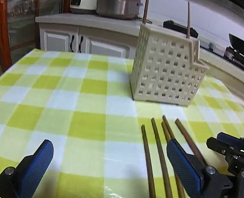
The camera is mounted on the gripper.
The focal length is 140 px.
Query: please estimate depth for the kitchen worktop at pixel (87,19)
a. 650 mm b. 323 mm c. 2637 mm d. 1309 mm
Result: a
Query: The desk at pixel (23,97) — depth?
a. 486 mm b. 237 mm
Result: b
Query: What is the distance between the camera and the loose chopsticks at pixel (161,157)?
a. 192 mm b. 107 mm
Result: a
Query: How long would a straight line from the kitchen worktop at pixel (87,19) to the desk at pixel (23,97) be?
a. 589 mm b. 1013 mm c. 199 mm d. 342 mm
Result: a
